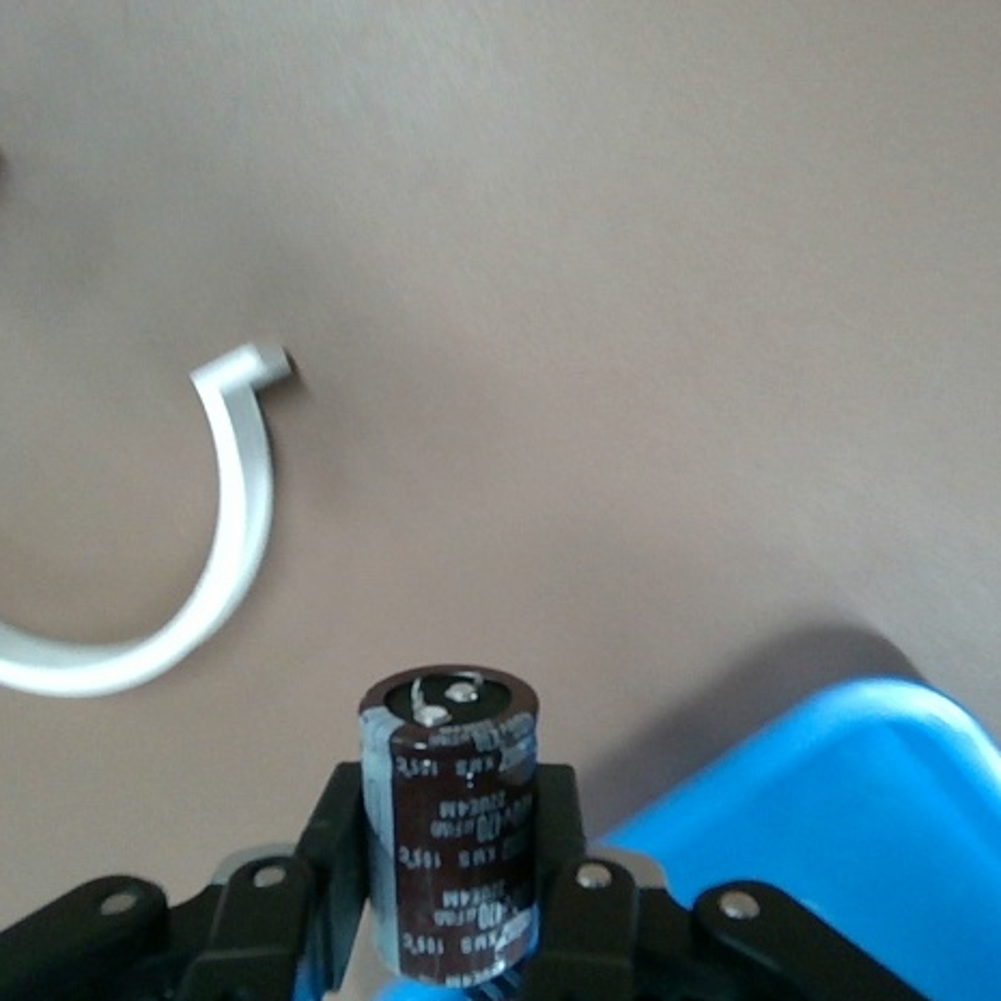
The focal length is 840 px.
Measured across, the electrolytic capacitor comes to 26 millimeters.
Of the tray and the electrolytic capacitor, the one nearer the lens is the electrolytic capacitor.
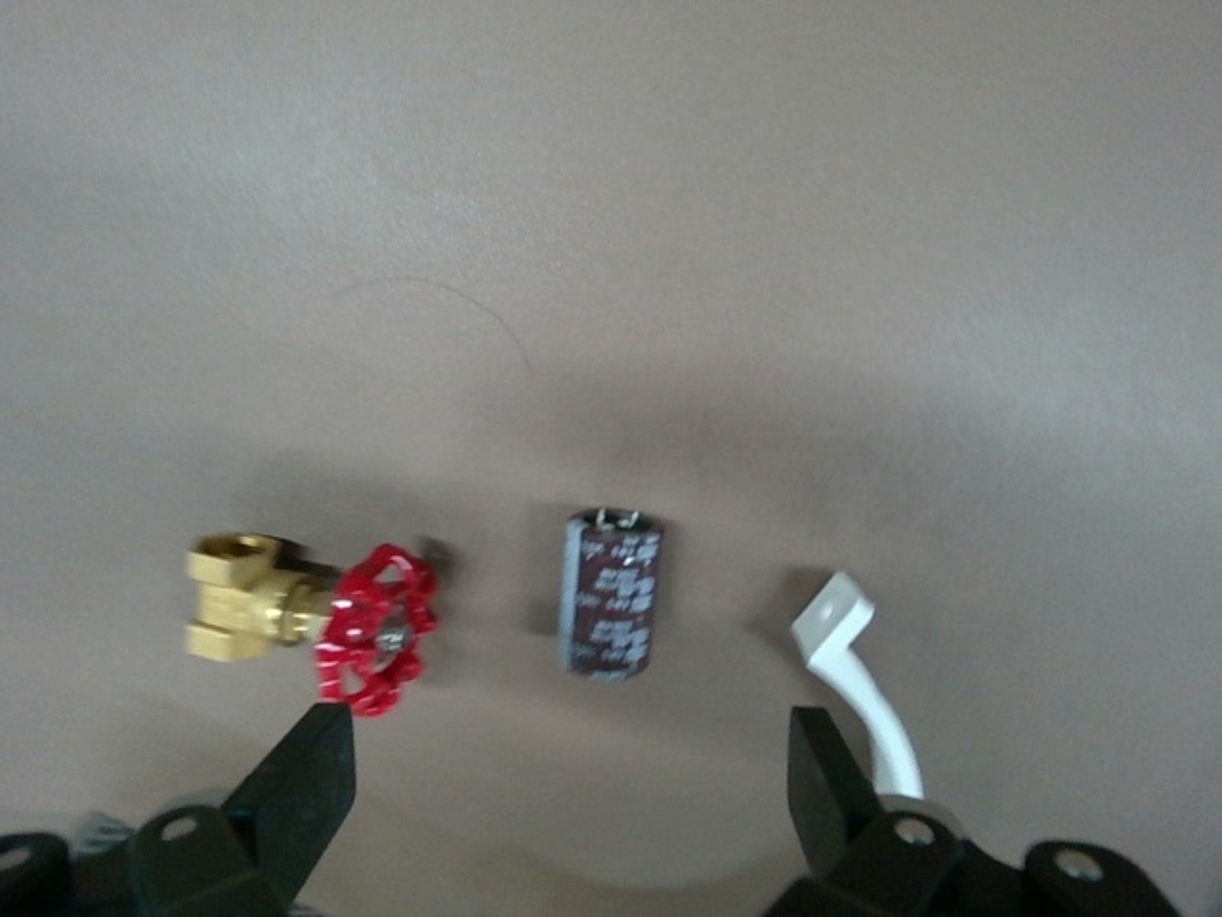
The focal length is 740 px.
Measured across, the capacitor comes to 28 millimeters.
